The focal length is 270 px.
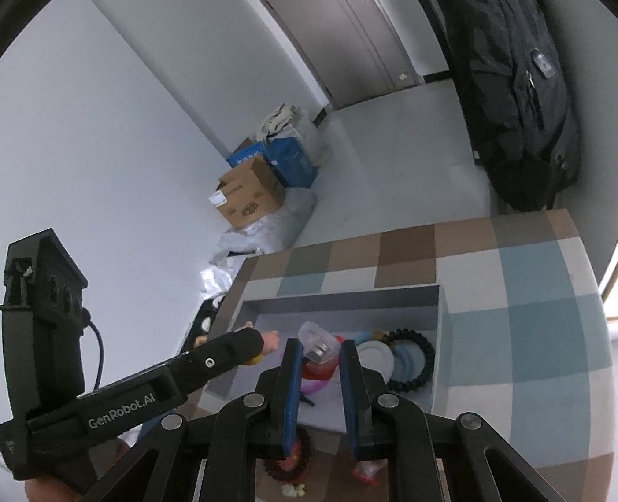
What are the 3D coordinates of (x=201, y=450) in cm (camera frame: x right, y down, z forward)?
(-3.2, 5.5, 5.7)

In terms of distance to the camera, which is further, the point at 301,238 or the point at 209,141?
the point at 209,141

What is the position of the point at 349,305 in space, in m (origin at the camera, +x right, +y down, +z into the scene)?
(0.031, 0.042, 0.203)

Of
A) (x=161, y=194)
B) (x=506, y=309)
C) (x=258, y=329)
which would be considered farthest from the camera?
(x=161, y=194)

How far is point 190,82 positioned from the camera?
1151mm

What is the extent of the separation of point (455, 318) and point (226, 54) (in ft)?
6.23

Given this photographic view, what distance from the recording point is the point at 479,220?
239mm

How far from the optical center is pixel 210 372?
0.400 ft

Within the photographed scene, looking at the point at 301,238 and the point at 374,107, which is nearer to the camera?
the point at 301,238

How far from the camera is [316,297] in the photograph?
208 millimetres

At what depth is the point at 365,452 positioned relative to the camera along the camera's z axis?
0.186ft

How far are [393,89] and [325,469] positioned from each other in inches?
99.11

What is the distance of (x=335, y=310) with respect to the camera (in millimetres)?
216

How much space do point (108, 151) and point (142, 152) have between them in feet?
0.52

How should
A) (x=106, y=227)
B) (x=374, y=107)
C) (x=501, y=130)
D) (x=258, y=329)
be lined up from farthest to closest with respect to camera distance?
(x=374, y=107)
(x=106, y=227)
(x=501, y=130)
(x=258, y=329)

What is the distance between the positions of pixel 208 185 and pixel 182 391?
4.106ft

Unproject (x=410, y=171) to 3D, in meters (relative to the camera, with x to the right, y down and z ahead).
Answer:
(0.437, -0.354, 1.098)

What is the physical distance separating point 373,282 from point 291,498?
217 millimetres

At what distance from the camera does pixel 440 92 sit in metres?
1.58

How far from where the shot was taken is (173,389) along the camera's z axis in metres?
0.09

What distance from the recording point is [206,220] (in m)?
1.19

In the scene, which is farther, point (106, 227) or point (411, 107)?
point (411, 107)

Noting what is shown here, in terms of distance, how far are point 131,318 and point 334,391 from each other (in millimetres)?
953
